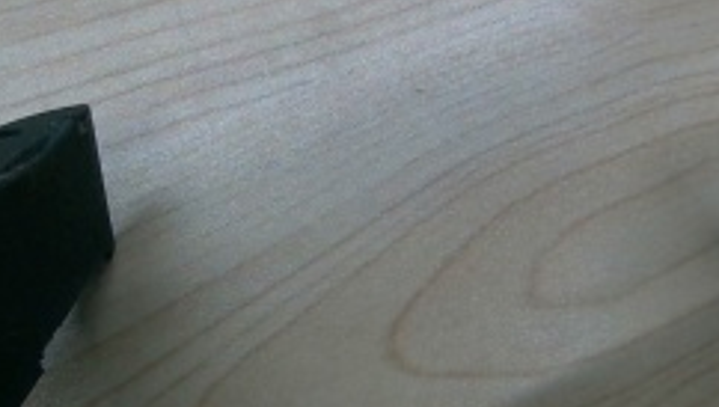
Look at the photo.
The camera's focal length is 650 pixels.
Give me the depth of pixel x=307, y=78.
106 millimetres.
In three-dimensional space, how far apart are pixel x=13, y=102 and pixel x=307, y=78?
48 millimetres.
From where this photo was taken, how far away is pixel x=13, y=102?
106 millimetres.
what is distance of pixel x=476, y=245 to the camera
98 millimetres.
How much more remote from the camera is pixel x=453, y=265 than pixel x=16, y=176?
29 millimetres.
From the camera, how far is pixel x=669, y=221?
98 millimetres.
